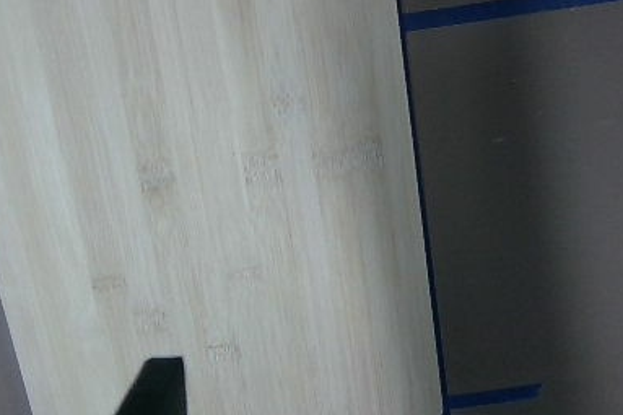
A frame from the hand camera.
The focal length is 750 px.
In the wrist camera's image, what's the vertical gap between the board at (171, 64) and the gripper's pointing direction? (Unit: centimeters) -> Up 5 cm
Please estimate how far the board lies ahead of the gripper tips along its pointing axis. (Unit: centimeters) -> 24 cm
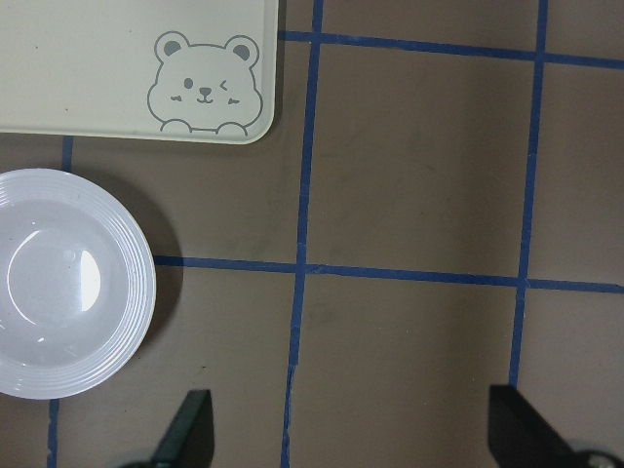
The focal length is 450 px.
In the wrist camera's image, what's the vertical gap between the tray at (137, 68) and the gripper's pointing direction? (Unit: centimeters) -> Up 20 cm
Please estimate how far the round plate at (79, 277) lies ahead of the gripper tips along its pointing axis. (Unit: centimeters) -> 30 cm
